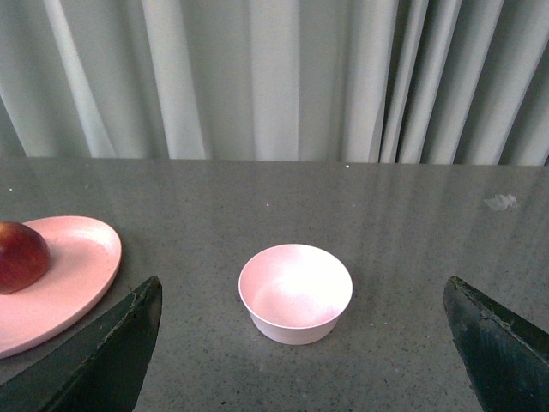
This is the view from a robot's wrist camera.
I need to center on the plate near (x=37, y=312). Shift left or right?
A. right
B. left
B. left
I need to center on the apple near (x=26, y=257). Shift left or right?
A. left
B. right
A. left
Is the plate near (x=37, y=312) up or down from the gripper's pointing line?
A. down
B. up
A. down
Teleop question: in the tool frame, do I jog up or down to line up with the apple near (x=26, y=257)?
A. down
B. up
A. down
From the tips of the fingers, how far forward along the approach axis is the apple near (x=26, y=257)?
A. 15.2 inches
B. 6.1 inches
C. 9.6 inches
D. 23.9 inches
C. 9.6 inches
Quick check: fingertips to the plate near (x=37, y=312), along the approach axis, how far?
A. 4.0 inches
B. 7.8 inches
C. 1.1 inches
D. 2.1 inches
B. 7.8 inches
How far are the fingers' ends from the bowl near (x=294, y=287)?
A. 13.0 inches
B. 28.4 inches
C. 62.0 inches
A. 13.0 inches
